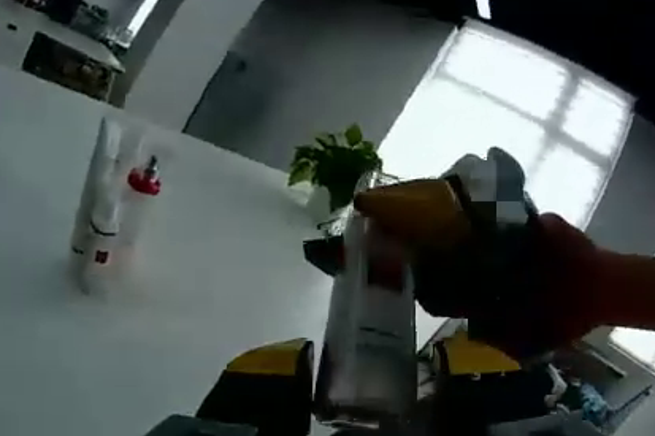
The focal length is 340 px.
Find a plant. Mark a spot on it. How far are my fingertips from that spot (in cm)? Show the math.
Where the fingertips would meet: pixel (363, 317), depth ≈ 12.4 cm
Plant: pixel (330, 165), depth ≈ 118.6 cm
Ahead = object depth − fingertip depth = 118.6 − 12.4 = 106.2 cm
Right of the fingertips ≈ -13.7 cm
Down from the fingertips ≈ -13.0 cm
Straight-line distance = √(ahead² + right² + down²) = √(106.2² + (-13.7)² + (-13.0)²) = 107.9 cm
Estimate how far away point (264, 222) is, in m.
0.851
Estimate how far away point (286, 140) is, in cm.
304.9
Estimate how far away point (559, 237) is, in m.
0.201
